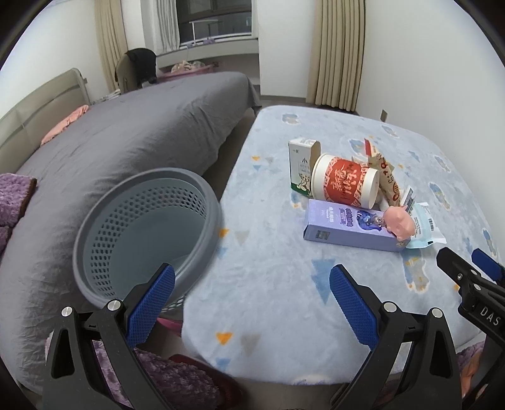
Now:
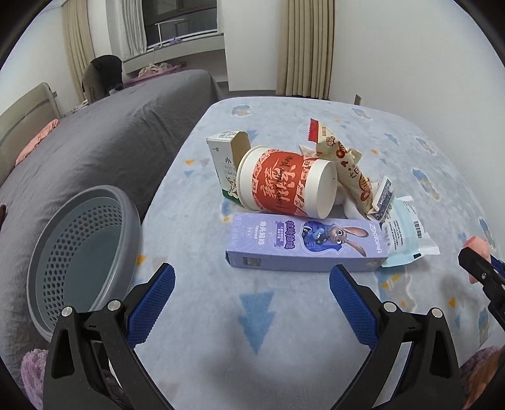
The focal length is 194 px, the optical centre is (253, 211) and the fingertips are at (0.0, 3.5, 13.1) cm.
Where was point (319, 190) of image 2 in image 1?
[371, 189]
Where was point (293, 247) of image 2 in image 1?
[352, 225]
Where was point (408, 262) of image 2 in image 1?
[424, 247]
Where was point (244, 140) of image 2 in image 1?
[318, 147]
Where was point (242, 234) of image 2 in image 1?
[318, 214]
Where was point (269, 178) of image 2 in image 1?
[338, 177]
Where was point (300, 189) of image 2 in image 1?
[360, 186]
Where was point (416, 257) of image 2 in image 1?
[430, 243]
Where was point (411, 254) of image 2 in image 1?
[426, 241]
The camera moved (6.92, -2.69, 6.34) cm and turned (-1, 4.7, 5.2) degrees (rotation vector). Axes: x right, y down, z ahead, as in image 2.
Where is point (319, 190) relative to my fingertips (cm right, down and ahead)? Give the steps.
Same point in image 1: (371, 189)
Lens distortion: too large to triangulate
Depth by eye ≈ 14.9 cm
Right of the camera ≈ 5.3 cm
Down from the camera ≈ -1.7 cm
From the fingertips = (right, down, depth) - fingertips = (5.3, -1.7, 14.9) - (0.0, 3.5, 13.1) = (5.3, -5.2, 1.8) cm
Is that point where the fingertips would close? no
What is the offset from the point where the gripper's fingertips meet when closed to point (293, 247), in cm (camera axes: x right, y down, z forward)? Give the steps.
Same point in image 1: (352, 225)
Lens distortion: too large to triangulate
Depth by eye ≈ 16.0 cm
Right of the camera = (x - centre x) * depth / focal length = (293 - 253) * 16.0 / 194 = 3.3 cm
Down from the camera = (y - centre y) * depth / focal length = (247 - 211) * 16.0 / 194 = 3.0 cm
From the fingertips = (right, down, depth) - fingertips = (3.3, 3.0, 16.0) - (0.0, 3.5, 13.1) = (3.3, -0.5, 2.9) cm
Is that point where the fingertips would close? no
